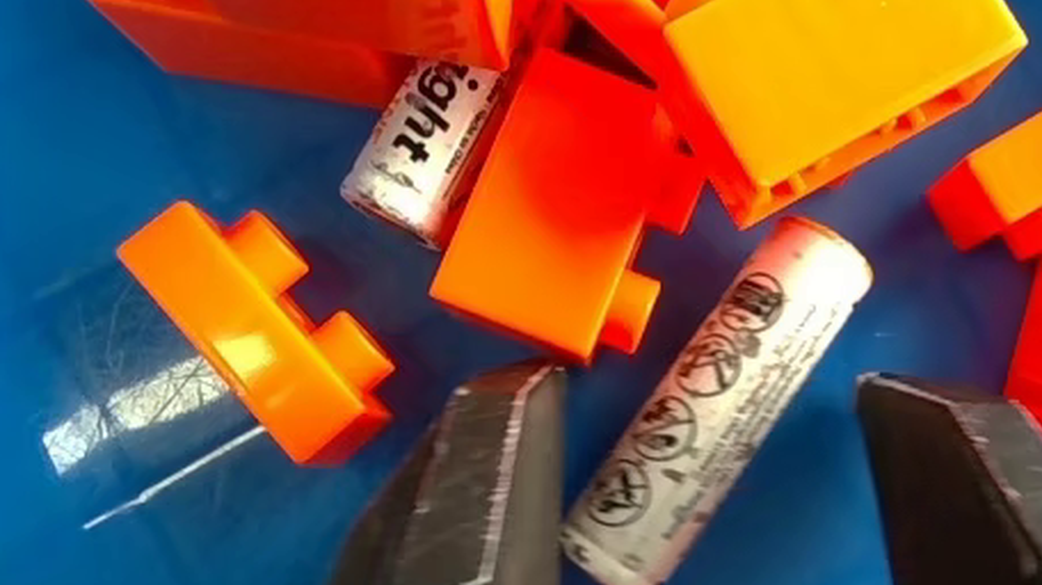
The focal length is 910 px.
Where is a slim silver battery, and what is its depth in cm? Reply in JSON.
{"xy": [718, 407], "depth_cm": 10.2}
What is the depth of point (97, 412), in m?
0.11
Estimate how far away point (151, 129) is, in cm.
11.1
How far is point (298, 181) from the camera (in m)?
0.11
